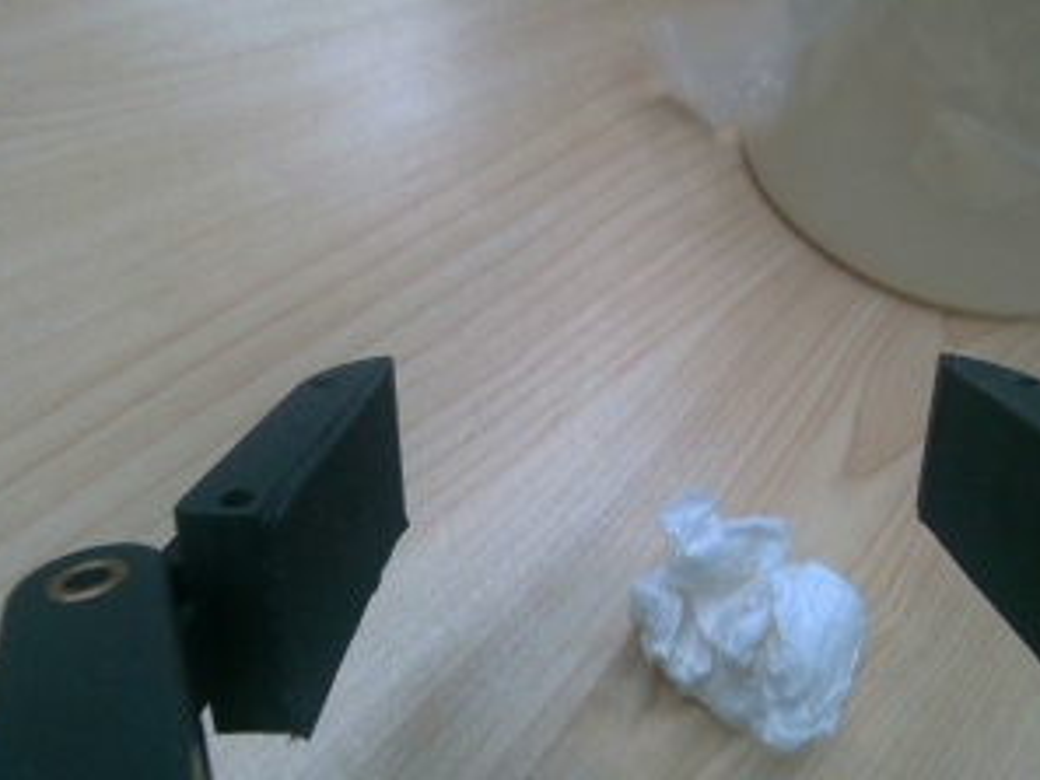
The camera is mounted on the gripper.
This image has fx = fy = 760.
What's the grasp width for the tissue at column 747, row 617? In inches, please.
approx. 1.5 in
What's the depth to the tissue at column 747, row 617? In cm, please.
approx. 12.3 cm
